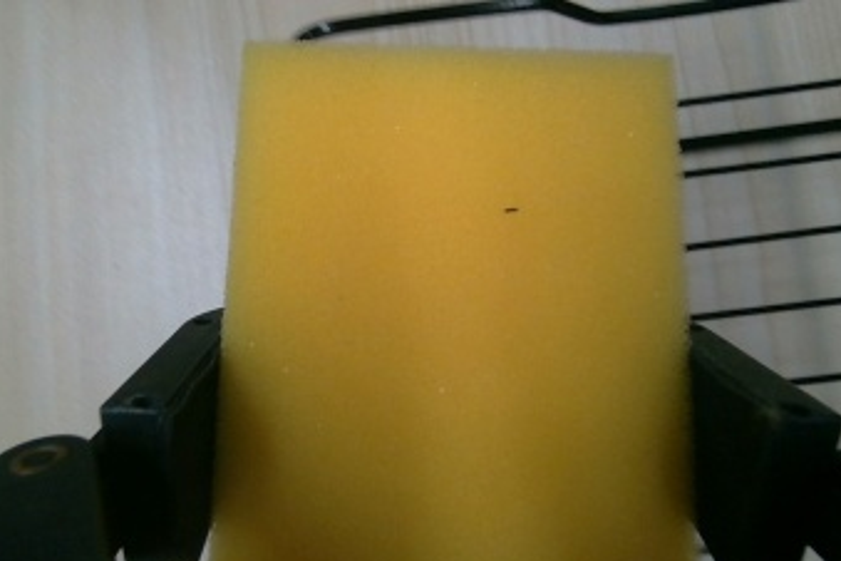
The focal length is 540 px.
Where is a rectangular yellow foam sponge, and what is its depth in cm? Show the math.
Position in the image: (452, 450)
Endpoints: (226, 320), (683, 320)
Size in pixels = 683 − 226 = 457 px
Real size ≈ 6.6 cm
Distance from the camera = focal length × real size ÷ size in pixels = 540 × 6.6 ÷ 457 = 7.8 cm
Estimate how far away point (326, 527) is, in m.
0.074
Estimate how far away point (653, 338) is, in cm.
7.7
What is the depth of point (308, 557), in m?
0.073
